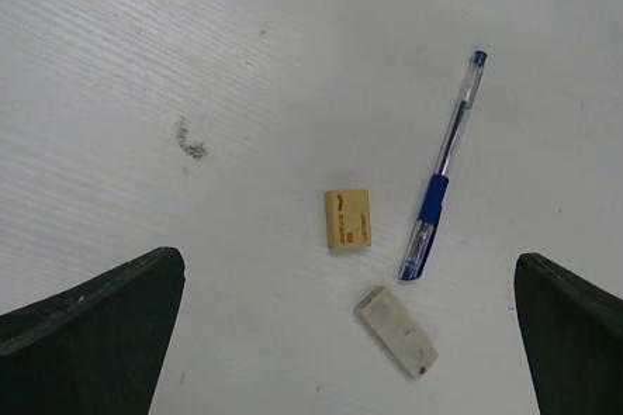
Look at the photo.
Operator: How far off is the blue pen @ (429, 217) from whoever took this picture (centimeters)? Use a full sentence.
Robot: The distance from the camera to the blue pen @ (429, 217) comes out to 31.8 cm.
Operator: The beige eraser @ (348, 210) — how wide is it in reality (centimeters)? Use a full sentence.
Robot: Measured across, the beige eraser @ (348, 210) comes to 2.3 cm.
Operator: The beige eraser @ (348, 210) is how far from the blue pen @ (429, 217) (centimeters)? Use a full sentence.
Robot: The distance of the blue pen @ (429, 217) from the beige eraser @ (348, 210) is about 5.2 cm.
